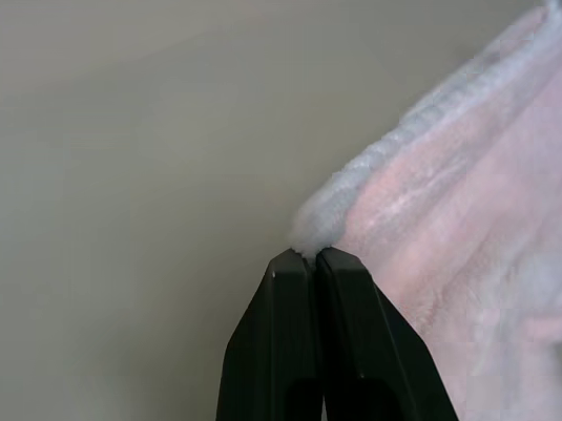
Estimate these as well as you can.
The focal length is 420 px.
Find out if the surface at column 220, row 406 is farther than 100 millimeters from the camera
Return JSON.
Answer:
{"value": false}
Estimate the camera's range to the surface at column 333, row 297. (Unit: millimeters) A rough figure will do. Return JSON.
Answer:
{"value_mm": 70}
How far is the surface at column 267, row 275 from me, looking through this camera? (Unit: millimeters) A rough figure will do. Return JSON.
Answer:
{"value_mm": 76}
